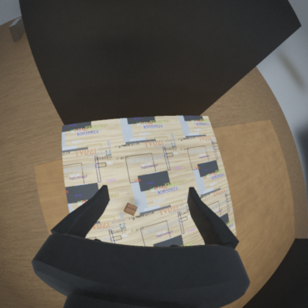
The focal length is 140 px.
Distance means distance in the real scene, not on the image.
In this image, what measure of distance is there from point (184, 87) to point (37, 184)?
845 mm

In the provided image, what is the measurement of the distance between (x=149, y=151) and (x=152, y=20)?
0.43 m

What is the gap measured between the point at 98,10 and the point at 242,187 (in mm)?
742

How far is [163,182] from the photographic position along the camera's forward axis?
36.2 centimetres

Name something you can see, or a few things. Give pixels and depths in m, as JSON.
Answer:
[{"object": "block", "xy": [130, 209], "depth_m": 0.298}]

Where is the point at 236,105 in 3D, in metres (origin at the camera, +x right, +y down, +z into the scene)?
(1.254, -0.751, 1.851)

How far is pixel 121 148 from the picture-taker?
354 mm

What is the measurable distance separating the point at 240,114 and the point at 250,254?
1959 millimetres

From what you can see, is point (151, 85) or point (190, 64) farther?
point (151, 85)

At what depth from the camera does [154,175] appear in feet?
1.18

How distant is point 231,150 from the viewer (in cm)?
47.3

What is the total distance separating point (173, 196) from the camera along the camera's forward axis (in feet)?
1.18

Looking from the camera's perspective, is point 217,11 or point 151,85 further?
point 151,85

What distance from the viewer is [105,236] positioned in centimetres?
28.2

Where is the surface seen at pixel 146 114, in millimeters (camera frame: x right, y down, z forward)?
(-57, -285, 995)

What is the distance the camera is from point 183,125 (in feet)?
1.42

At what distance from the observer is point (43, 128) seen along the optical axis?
3.200 feet

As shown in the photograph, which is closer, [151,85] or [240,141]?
[240,141]
